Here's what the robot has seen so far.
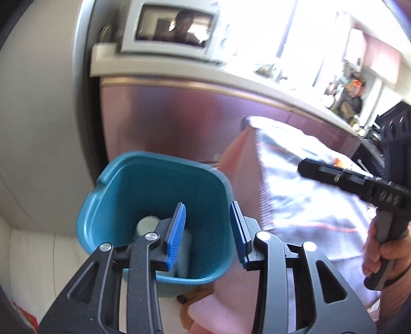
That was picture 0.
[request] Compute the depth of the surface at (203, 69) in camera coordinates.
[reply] 371mm
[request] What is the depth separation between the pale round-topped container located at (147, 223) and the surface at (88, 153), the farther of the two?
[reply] 106mm
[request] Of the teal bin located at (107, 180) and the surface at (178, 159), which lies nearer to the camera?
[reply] The teal bin located at (107, 180)
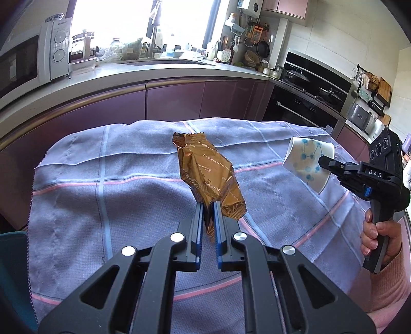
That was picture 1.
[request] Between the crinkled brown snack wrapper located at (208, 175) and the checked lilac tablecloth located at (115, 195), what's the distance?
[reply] 112mm
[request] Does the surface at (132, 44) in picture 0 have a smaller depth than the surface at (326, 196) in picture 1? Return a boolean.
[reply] False
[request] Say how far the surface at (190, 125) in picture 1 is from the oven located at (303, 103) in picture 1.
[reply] 1479mm
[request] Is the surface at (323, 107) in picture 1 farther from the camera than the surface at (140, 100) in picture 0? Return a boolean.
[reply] True
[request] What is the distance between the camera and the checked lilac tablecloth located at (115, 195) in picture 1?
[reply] 156mm
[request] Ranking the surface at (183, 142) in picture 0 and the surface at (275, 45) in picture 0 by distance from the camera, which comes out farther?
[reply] The surface at (275, 45) in picture 0
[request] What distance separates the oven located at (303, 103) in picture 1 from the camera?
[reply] 1269mm
